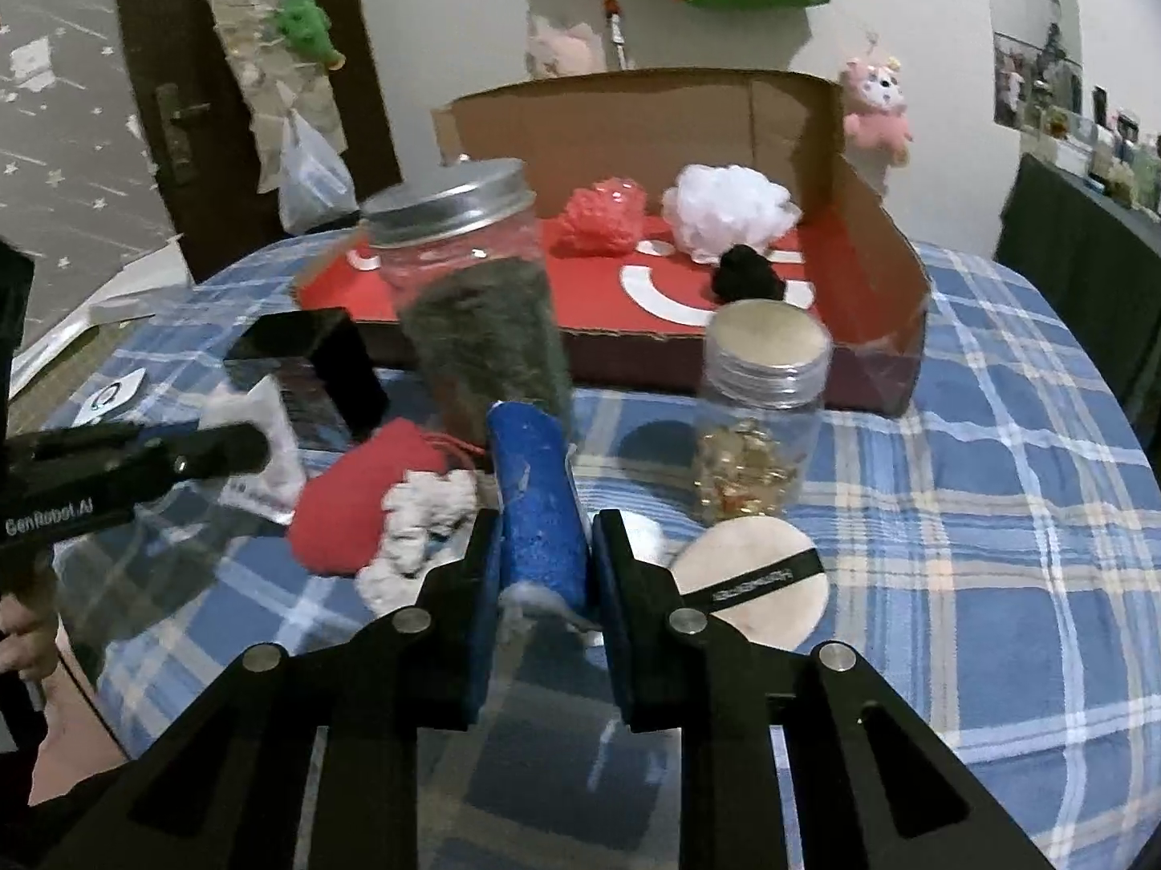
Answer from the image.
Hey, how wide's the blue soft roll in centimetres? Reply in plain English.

The blue soft roll: about 1.9 centimeters.

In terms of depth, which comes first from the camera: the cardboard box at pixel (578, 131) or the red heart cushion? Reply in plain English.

Closer: the red heart cushion

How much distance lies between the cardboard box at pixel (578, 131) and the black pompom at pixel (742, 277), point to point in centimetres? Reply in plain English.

Roughly 22.9 centimeters in a straight line.

